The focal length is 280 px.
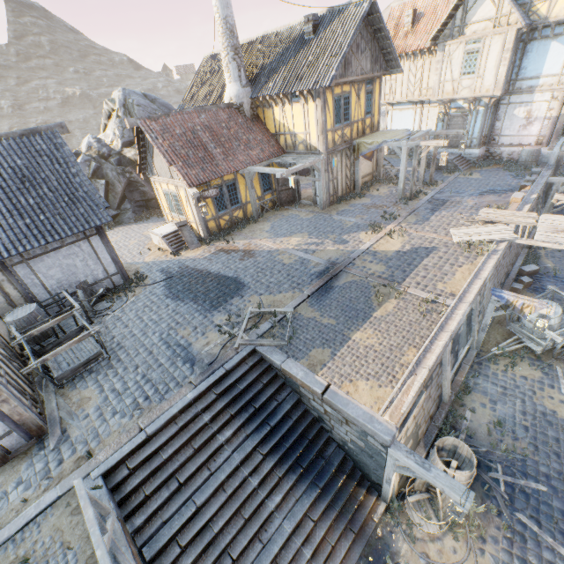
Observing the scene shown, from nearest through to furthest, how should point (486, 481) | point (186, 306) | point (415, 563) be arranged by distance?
point (415, 563)
point (486, 481)
point (186, 306)

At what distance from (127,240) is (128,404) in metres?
12.1

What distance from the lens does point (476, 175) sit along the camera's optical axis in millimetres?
17469

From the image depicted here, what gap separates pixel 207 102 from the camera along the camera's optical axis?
18266 mm

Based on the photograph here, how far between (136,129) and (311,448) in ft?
48.4

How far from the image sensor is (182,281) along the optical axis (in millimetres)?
11828

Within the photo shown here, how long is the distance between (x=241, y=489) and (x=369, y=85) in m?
19.1

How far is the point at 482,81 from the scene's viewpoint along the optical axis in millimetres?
16859

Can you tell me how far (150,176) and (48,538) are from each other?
49.6 feet

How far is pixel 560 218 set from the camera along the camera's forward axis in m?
11.3

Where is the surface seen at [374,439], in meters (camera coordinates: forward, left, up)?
(6.15, -2.01, -3.43)

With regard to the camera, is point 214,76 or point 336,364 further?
point 214,76

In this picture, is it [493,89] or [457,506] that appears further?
[493,89]

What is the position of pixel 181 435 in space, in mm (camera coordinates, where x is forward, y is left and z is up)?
(6680, 2369, -3643)

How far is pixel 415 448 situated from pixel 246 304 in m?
6.67

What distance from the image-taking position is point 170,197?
15148 millimetres

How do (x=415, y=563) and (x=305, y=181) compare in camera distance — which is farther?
(x=305, y=181)

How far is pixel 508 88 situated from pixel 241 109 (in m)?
16.1

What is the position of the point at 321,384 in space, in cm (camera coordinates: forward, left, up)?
(691, -96, -251)

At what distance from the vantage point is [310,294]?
984 cm

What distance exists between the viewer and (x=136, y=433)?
6449mm

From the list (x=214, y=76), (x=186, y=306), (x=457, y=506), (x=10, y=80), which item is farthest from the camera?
(x=10, y=80)

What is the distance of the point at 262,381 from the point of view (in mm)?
7855
